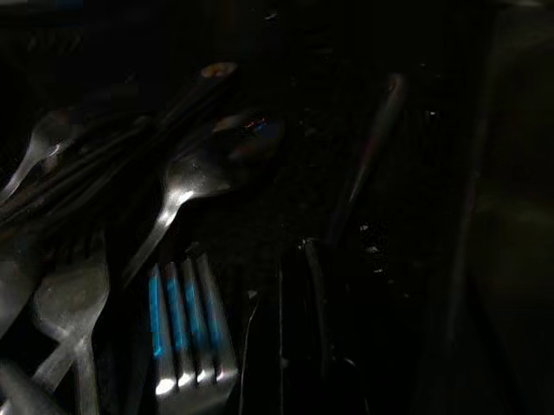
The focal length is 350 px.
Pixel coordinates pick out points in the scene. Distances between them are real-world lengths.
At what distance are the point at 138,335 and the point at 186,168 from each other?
0.056 metres

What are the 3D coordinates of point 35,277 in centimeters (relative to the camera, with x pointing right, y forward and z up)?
(-7.1, 10.2, -2.3)

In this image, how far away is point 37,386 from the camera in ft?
0.287

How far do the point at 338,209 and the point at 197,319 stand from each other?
54 millimetres

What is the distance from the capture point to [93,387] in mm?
86

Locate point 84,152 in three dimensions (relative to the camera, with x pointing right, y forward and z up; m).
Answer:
(-0.071, 0.128, 0.018)

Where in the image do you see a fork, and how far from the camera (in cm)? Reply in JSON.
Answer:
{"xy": [186, 332], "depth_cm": 8.6}

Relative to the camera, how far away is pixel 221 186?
118 mm

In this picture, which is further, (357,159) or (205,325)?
(357,159)

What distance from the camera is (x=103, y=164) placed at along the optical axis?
12.1 centimetres

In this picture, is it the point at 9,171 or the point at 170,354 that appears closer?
the point at 170,354

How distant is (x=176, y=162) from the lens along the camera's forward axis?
0.124 metres

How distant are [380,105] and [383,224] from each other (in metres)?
0.050

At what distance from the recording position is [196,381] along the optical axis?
0.078 m

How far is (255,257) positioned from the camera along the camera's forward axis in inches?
4.25

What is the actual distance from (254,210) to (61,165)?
0.072 metres

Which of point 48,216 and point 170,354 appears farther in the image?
point 48,216

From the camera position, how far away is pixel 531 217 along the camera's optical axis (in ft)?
0.352
